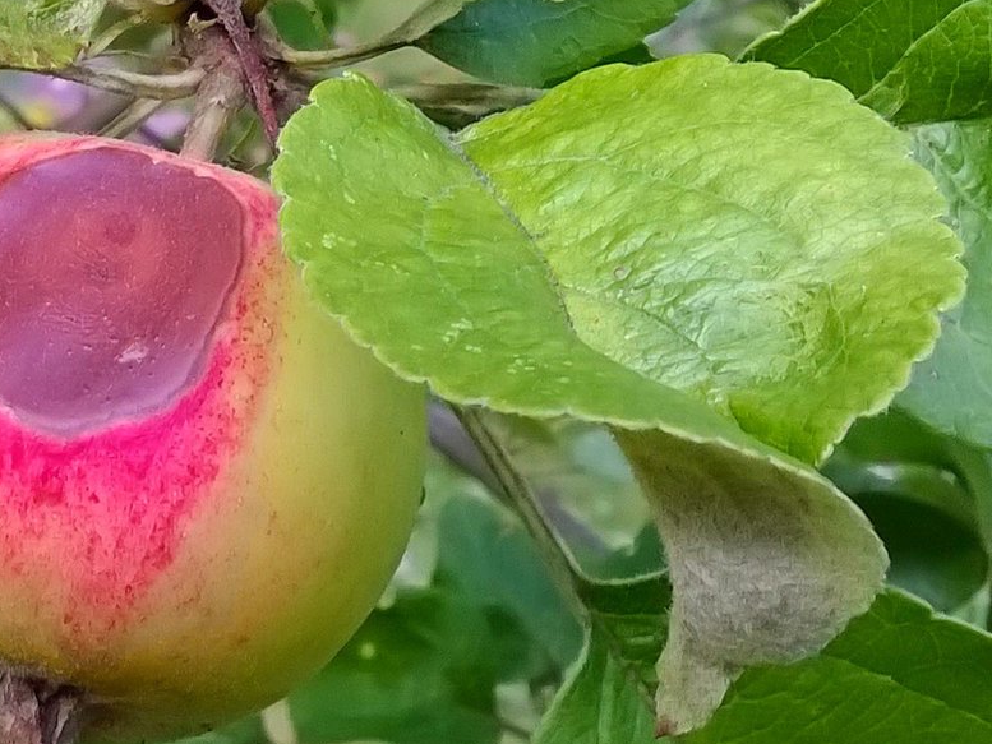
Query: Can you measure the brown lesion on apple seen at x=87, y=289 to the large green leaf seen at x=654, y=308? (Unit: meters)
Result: 0.057
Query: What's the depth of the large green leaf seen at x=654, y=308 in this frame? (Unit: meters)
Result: 0.233
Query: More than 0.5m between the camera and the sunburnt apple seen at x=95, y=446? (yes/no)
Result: No.
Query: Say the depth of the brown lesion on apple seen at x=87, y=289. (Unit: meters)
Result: 0.249
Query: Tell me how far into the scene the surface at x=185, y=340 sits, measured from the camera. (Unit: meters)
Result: 0.248
